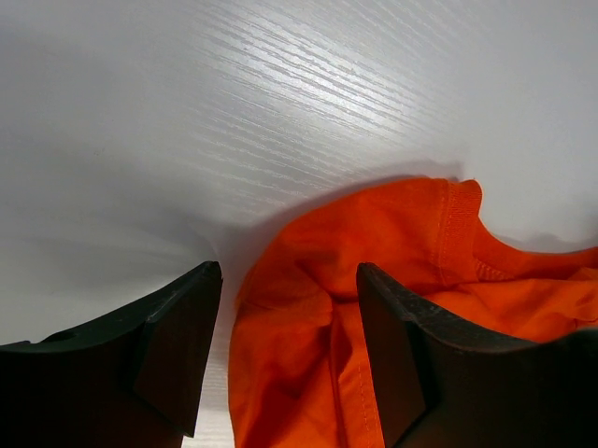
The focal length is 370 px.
point (67, 287) depth estimate: 13 cm
point (518, 295) observed depth: 20 cm
less depth (point (516, 403) vs point (124, 301)): point (516, 403)
distance from camera to point (275, 86): 13 cm
greater camera distance (point (468, 400), point (271, 255)): point (271, 255)
point (271, 255) distance from point (518, 295): 15 cm
3D distance between point (516, 403) and point (275, 86): 12 cm
